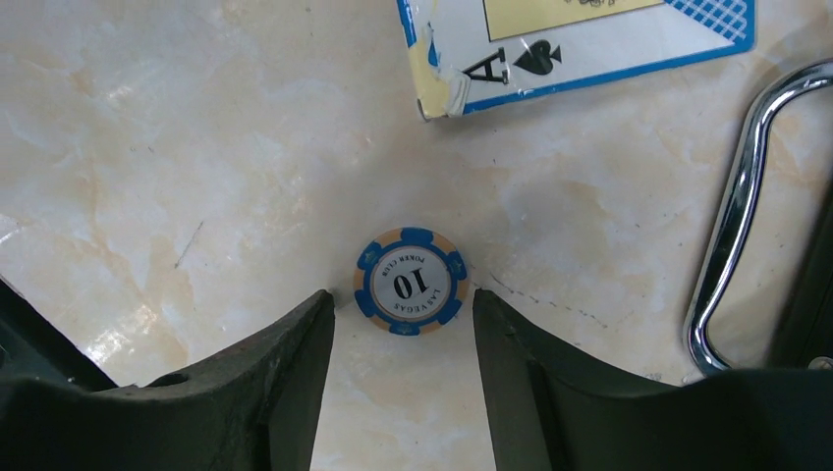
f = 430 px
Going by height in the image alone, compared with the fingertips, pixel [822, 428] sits lower.
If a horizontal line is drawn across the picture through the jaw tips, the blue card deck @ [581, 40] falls above it.
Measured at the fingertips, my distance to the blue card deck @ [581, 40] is 9.5 centimeters.
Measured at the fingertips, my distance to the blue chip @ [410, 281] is 0.6 centimeters.
